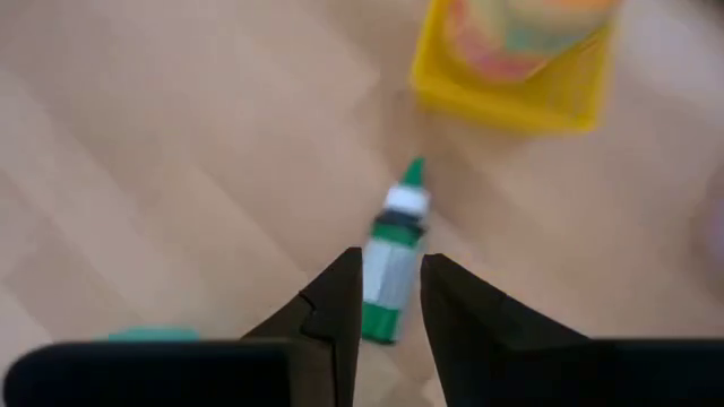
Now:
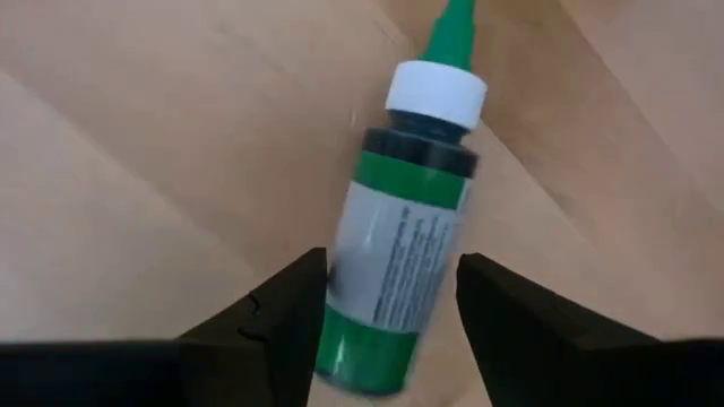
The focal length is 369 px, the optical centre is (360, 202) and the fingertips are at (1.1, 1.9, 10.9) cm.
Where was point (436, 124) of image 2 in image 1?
[407, 215]
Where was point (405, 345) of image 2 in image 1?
[393, 315]
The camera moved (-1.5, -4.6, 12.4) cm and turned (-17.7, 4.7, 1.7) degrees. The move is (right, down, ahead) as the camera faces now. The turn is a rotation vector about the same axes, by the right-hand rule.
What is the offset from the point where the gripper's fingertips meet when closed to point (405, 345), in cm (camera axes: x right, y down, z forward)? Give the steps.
Same point in image 1: (393, 315)
Lens distortion: small
With the camera's turn undone = (393, 315) rotated by (17.7, -4.7, -1.7) degrees = (363, 197)
Parallax in y = 197 - 345 = -148 px
Pixels from centre = 197 - 202 = -5 px
Depth = (focal length * move down - pixels from centre * move ahead) / parallax = (369 * (-4.6) - (-5) * 12.4) / (-148) = (-1697.4 - (-62)) / (-148) = -1635.4 / (-148) = 11.1 cm
Right of the camera = (x - centre x) * depth / focal length = (405 - 360) * 11.1 / 369 = 1.4 cm
Down from the camera = (y - centre y) * depth / focal length = (345 - 202) * 11.1 / 369 = 4.3 cm
From the fingertips = (right, down, depth) - fingertips = (1.4, 4.3, 11.1) - (1.1, 1.9, 10.9) = (0.3, 2.4, 0.2) cm
Between the fingers? no
